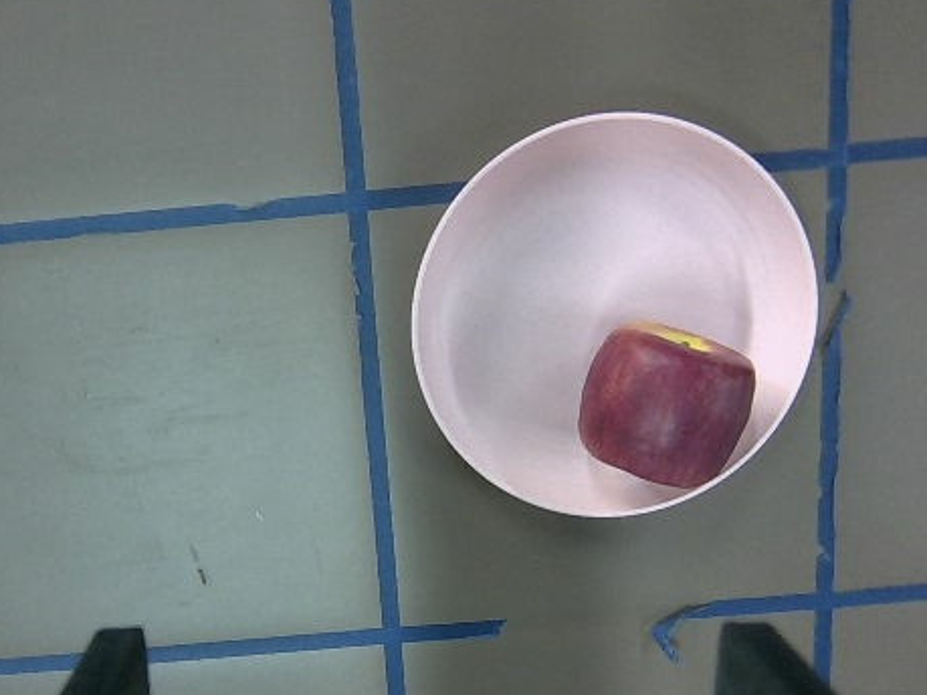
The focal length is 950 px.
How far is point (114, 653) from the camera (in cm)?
13.2
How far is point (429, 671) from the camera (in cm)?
52.9
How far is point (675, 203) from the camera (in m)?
0.47
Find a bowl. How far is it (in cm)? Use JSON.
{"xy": [621, 217], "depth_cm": 46.8}
